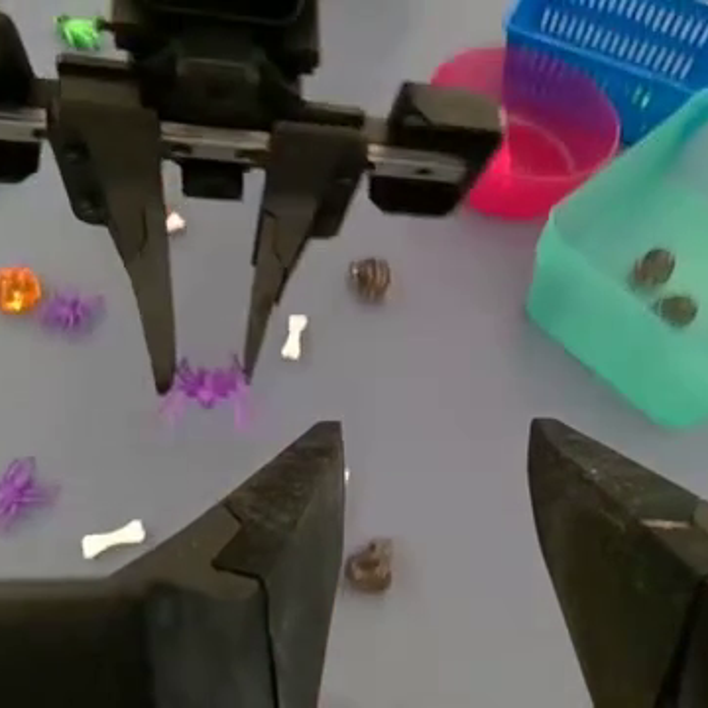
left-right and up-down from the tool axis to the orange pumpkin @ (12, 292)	19.3 cm left / 2.8 cm down.
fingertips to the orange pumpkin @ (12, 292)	29.0 cm.
